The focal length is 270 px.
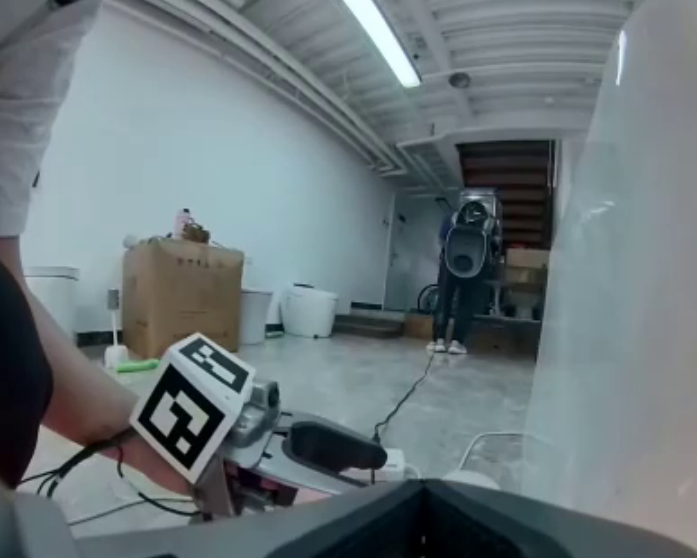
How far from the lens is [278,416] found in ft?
0.770

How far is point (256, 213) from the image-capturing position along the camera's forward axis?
2.863m

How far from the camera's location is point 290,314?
2972 mm

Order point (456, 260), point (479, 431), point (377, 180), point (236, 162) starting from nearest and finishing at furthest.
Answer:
point (479, 431) < point (456, 260) < point (236, 162) < point (377, 180)

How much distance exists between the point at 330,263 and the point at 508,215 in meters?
3.007

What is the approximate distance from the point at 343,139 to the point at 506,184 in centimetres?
250.5

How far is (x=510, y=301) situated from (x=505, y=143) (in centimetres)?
227.1

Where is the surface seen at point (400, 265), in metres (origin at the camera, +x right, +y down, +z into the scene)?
(1.020, -0.286, 5.391)

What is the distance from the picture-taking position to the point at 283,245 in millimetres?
3161

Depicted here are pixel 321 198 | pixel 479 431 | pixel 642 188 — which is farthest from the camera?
pixel 321 198

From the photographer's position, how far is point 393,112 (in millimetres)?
3574

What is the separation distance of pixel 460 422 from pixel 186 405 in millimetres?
821

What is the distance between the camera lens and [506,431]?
2.123 ft

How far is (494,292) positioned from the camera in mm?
2601

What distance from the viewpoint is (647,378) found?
0.070 metres

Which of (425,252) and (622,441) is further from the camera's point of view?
(425,252)

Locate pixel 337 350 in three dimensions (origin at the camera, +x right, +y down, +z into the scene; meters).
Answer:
(-0.097, 0.551, 2.107)

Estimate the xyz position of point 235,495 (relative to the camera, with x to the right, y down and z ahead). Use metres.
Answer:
(-0.097, 0.154, 0.165)

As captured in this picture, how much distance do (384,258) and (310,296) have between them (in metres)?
2.314

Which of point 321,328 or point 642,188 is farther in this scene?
point 321,328

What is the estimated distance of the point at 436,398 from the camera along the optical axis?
97.5 cm

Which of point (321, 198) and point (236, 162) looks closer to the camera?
point (236, 162)

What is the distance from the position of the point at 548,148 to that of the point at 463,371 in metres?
3.471
